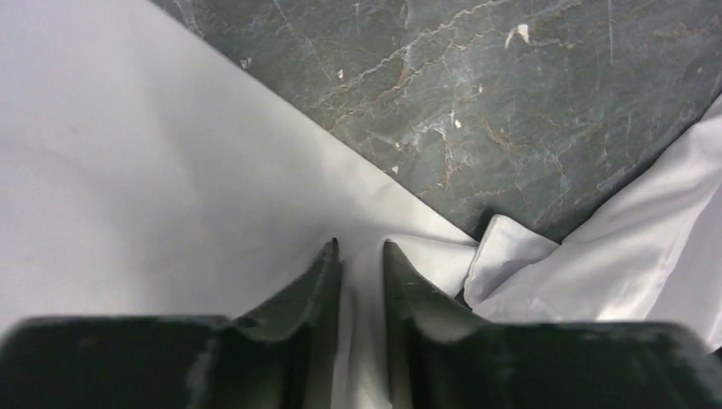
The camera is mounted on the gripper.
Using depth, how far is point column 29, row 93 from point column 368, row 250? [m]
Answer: ~0.115 m
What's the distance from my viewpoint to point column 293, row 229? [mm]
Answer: ~139 mm
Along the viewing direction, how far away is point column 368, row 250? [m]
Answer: ~0.152 m
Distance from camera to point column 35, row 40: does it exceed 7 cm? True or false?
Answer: true
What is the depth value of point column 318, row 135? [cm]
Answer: ~12.8 cm
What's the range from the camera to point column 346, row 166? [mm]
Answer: ~137 mm
